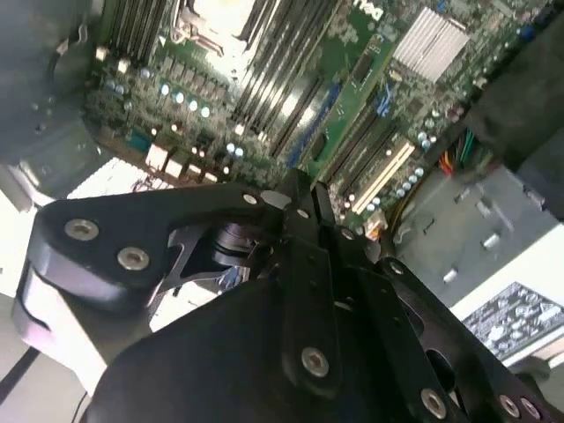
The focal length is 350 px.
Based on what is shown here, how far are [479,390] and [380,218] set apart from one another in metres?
0.276

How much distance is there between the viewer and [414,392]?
6.7cm

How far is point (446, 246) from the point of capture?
27.3cm

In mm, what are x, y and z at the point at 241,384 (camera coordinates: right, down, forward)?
(-7, 32, 63)

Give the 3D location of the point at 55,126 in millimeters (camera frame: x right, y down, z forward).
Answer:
(-180, -66, 275)

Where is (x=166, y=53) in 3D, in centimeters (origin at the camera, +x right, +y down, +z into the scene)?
(-10.1, -13.7, 30.6)

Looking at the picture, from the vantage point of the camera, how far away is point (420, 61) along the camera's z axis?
0.919 ft

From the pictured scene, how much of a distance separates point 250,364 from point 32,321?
52 mm

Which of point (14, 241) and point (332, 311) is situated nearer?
point (332, 311)

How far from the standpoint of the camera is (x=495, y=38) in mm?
273

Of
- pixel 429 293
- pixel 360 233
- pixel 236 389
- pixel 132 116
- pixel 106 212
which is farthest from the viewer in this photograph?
pixel 360 233

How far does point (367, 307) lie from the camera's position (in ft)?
0.295

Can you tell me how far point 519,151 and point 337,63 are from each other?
0.156 meters

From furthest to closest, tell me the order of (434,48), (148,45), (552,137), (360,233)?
(360,233)
(148,45)
(434,48)
(552,137)

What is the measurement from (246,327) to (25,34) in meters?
0.263

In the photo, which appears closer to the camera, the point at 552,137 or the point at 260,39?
the point at 552,137

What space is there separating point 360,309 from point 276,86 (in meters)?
0.258

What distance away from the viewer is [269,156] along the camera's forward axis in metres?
0.348

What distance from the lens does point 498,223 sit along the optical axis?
235mm

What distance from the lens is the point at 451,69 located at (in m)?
0.289

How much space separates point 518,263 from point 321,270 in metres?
0.181

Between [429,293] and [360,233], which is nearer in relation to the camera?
[429,293]

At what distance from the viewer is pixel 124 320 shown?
0.073 m
